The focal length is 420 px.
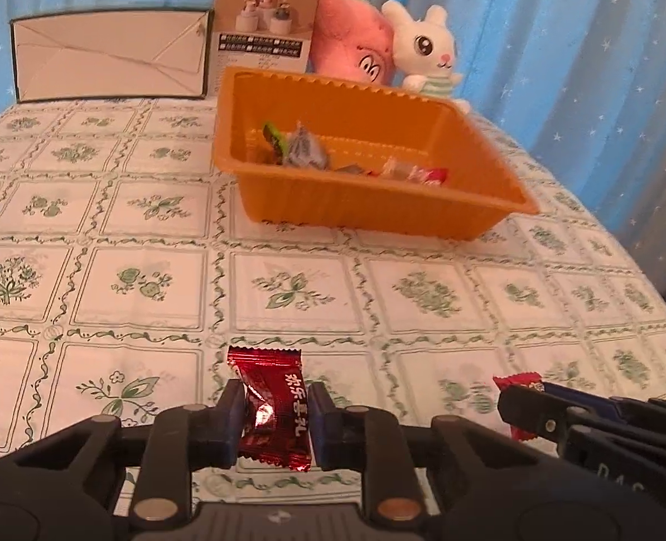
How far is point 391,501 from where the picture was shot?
63mm

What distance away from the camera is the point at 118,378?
0.198 m

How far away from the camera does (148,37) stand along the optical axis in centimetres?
42.7

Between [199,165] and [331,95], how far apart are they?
6.61 inches

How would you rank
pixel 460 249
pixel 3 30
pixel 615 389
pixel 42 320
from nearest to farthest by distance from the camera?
pixel 42 320 < pixel 615 389 < pixel 460 249 < pixel 3 30

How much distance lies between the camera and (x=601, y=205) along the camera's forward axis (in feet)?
3.289

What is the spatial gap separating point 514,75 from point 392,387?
829mm

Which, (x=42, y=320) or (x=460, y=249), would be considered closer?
(x=42, y=320)

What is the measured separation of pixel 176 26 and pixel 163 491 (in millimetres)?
529

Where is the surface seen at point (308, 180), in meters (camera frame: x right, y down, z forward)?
(-0.016, -0.060, 0.275)

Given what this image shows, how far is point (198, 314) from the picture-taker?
24.6 centimetres

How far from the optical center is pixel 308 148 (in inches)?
13.11

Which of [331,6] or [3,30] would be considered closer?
[331,6]

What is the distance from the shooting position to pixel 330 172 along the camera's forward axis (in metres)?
0.282

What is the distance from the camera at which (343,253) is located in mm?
322

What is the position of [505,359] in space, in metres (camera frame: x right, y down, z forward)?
(0.126, 0.062, 0.278)

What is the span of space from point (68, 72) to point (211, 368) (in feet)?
1.521

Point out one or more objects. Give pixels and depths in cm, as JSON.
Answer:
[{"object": "table", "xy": [155, 281], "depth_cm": 25.6}, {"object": "dark red candy", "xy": [269, 405], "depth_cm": 14.3}]
